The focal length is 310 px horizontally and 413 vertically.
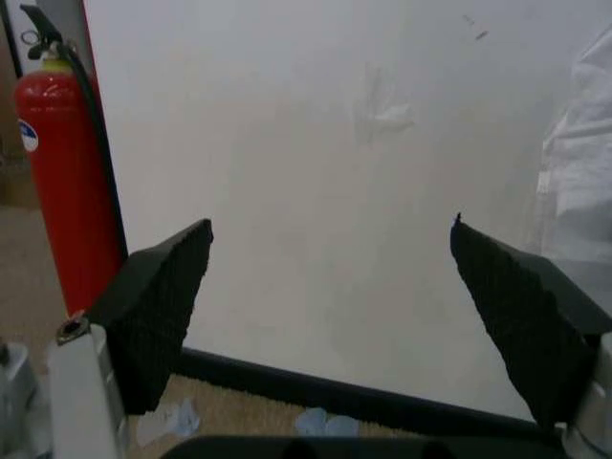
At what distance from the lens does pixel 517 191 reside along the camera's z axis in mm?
383

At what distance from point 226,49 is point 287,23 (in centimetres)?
8.9

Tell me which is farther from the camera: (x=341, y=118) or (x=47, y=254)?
(x=47, y=254)

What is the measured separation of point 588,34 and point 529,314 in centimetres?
38.0

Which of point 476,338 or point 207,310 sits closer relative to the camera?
point 476,338

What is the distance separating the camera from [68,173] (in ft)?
1.659

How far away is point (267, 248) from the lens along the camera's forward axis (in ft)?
1.602

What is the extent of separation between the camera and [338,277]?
0.472 metres

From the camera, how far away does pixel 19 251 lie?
102.6cm

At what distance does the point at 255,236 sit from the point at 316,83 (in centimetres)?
19.5

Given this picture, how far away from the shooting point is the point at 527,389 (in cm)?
8.7

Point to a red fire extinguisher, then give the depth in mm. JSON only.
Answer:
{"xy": [57, 173], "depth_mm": 503}

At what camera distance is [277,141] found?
43.9 centimetres

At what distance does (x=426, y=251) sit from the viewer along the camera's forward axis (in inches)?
16.92

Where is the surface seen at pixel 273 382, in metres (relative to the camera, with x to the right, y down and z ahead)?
(-0.054, 0.198, 0.546)

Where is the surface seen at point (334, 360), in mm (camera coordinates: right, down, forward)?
(49, 160, 514)

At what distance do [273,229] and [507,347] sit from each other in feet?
1.309

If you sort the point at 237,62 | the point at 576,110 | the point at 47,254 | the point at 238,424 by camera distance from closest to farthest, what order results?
the point at 576,110
the point at 237,62
the point at 238,424
the point at 47,254
